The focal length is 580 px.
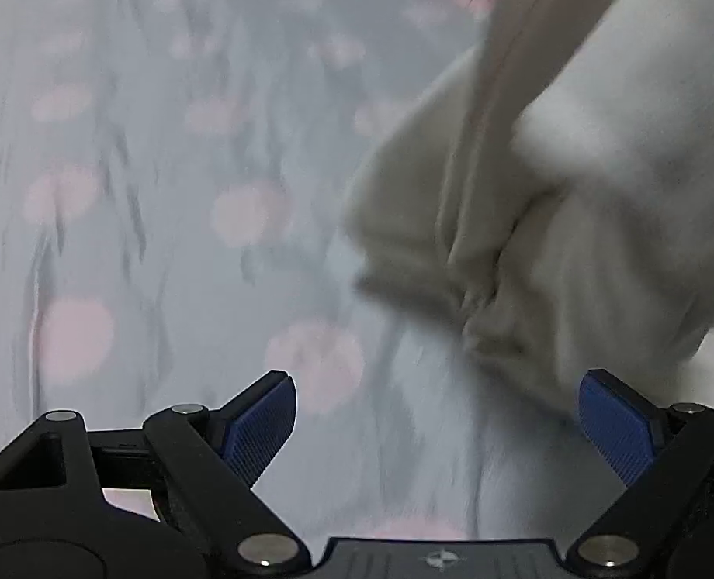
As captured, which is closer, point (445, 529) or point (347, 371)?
point (445, 529)

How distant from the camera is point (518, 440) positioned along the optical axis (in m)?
0.363

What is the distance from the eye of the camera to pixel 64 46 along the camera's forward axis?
2.003 feet

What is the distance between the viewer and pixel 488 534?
12.65 inches

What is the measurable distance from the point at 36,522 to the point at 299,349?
1.082 ft

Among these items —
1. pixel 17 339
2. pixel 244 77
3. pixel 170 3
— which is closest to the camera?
pixel 17 339

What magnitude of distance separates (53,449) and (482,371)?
0.336 metres

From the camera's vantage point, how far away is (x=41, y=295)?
0.388 metres

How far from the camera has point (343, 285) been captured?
0.432m

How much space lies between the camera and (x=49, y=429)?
0.091 meters

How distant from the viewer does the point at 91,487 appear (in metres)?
0.074

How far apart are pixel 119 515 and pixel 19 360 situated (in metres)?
0.351

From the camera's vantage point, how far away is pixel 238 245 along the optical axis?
1.460ft

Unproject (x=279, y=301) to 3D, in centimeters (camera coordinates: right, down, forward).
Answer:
(-5.6, 0.9, 41.5)

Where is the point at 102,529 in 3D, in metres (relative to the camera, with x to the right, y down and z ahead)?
(-0.033, 0.031, 0.064)

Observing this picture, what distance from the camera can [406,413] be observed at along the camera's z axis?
0.370 meters

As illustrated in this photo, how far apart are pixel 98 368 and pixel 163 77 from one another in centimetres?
36.1

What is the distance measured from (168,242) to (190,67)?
26.7 cm

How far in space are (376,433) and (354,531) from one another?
6.7cm

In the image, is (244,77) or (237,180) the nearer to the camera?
(237,180)

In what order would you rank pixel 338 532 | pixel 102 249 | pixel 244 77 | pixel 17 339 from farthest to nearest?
pixel 244 77 → pixel 102 249 → pixel 17 339 → pixel 338 532

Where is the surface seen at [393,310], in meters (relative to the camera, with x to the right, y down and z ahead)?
(0.027, 0.015, 0.421)

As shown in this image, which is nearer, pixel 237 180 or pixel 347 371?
pixel 347 371
